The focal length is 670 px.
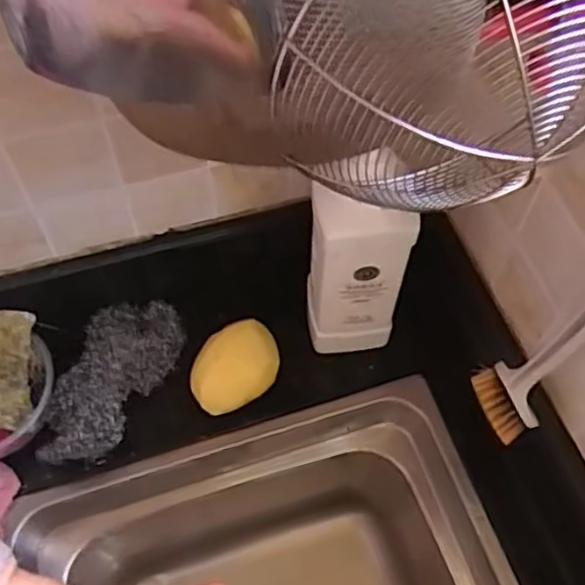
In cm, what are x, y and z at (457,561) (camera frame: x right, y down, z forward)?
(15.8, 25.8, 62.6)

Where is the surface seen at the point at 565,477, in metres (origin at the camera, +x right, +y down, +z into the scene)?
(0.241, 0.164, 0.578)

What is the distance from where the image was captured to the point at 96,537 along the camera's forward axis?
62.9 cm

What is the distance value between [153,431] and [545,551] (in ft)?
1.225

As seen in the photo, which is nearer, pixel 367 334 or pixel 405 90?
pixel 405 90

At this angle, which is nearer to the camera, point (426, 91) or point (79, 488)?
point (426, 91)

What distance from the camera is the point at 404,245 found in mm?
529

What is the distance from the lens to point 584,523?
56.1 cm

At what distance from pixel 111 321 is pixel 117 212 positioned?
11.6 cm

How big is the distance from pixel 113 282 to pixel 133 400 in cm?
11.5

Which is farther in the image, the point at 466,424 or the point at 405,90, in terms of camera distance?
the point at 466,424

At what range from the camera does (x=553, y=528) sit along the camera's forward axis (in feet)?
1.904

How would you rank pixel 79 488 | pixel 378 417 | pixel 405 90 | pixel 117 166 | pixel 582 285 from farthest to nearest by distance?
pixel 378 417 → pixel 79 488 → pixel 117 166 → pixel 582 285 → pixel 405 90

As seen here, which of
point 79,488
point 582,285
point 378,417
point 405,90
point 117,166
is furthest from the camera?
point 378,417

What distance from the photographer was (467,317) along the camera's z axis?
0.671 metres

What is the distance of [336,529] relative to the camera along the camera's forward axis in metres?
0.792

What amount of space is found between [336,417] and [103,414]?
226 millimetres

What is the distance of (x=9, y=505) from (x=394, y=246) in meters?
0.406

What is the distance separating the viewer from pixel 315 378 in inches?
26.46

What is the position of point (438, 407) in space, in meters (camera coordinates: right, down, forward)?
(0.147, 0.115, 0.663)

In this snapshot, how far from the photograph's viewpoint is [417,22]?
0.873 feet

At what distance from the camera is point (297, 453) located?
26.48 inches

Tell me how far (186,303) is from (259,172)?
17.5 centimetres
